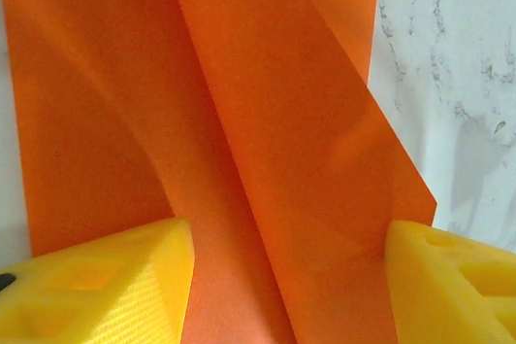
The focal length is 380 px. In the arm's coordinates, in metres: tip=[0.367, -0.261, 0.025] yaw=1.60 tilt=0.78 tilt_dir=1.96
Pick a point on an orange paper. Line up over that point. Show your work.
Orange paper: pixel (190, 34)
Spot straight below the gripper: (280, 234)
Gap right in the image ≈ -0.016 m
Gap up in the image ≈ 0.049 m
Image right, in the arm's axes = (cos(yaw), sin(yaw)) = (cos(1.60), sin(1.60)) = (-0.029, 1.000)
Image up, in the arm's axes = (-sin(yaw), cos(yaw)) = (-1.000, -0.029)
Move = gap right × image right + gap up × image up = -0.016 × (-0.029, 1.000) + 0.049 × (-1.000, -0.029) = (-0.049, -0.017) m
Target = tip + move = (0.367, -0.261) + (-0.049, -0.017) = (0.318, -0.278) m
Length of the move = √((-0.049)² + (-0.017)²) = 0.052 m
Already lined up (within 0.02 m)? 0.052 ≥ 0.02, so no
